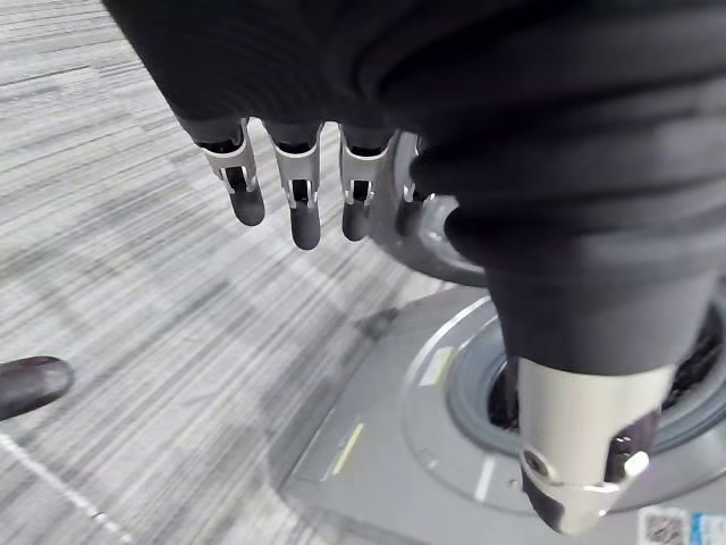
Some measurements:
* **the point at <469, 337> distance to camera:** 61.4 cm
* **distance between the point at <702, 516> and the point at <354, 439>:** 44.1 cm
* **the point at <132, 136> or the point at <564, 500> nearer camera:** the point at <564, 500>
